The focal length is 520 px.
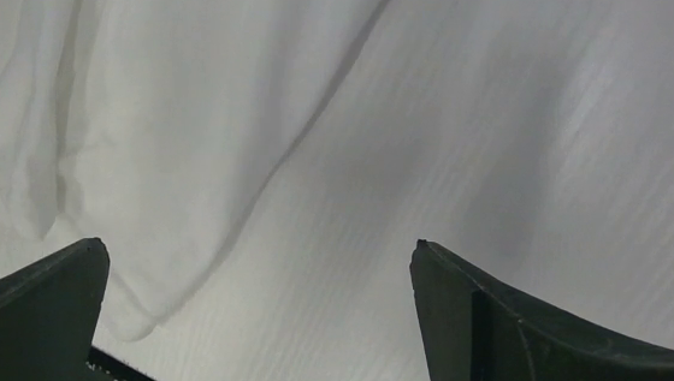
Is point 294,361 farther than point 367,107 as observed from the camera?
Yes

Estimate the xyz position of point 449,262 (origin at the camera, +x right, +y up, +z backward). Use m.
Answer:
(0.026, -0.017, -0.124)

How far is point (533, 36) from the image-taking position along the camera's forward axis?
6.49 inches

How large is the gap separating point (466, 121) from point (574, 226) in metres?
0.050

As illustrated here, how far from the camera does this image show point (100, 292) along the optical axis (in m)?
0.139

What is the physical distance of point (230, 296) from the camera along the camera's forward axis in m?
0.221

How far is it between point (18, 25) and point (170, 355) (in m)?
0.162

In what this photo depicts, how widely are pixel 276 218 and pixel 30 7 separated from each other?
0.433ft

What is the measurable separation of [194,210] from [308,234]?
0.049 metres

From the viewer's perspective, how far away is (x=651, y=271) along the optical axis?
18.0 cm

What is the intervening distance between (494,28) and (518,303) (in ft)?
0.325

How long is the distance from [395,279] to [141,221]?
0.110 meters

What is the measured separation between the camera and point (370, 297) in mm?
206

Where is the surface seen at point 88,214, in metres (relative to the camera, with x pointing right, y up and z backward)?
(-0.114, -0.011, -0.224)

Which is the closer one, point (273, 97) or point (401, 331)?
point (273, 97)

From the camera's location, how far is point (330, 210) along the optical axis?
7.78 inches

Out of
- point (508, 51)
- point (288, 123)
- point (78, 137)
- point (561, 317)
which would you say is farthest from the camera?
point (78, 137)

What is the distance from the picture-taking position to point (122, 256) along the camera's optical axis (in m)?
0.221

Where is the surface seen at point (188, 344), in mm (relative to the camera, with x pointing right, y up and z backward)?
(-70, -73, -236)

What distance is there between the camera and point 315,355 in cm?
22.0

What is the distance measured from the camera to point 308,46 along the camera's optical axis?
179 millimetres

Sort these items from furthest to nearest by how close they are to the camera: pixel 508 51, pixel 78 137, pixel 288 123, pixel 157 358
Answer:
pixel 157 358 > pixel 78 137 > pixel 288 123 > pixel 508 51
